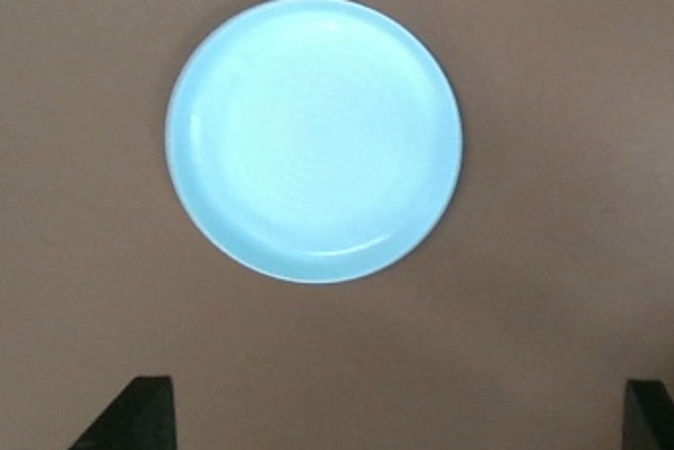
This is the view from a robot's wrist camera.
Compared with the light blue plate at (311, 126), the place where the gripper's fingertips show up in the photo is lower.
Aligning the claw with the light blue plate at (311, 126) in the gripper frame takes 7.9 centimetres to the left and 3.7 centimetres up.
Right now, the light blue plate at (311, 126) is 35.1 centimetres from the gripper tips.
